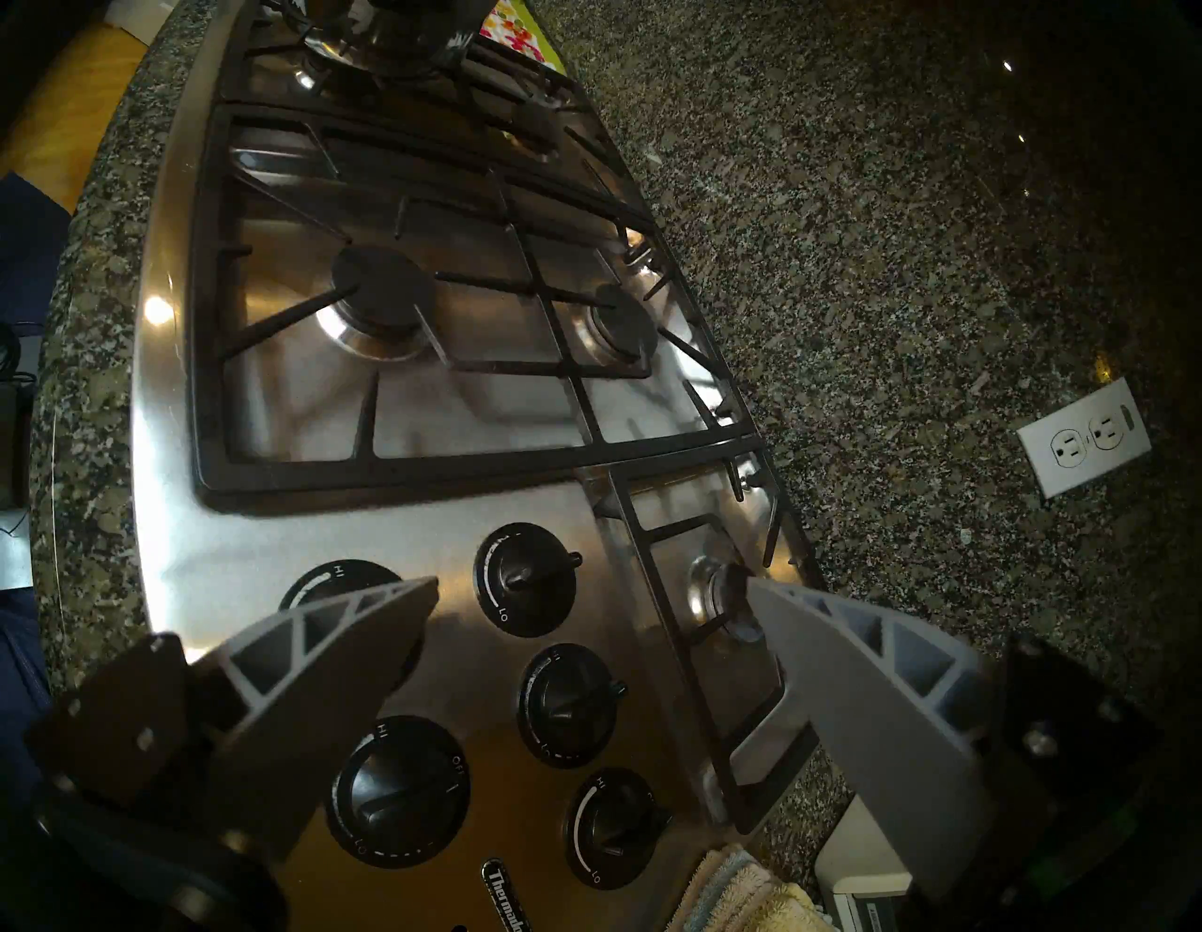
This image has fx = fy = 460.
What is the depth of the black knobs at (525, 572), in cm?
27.3
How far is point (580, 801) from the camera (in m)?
0.232
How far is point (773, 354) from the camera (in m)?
0.533
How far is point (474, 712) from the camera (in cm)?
22.3
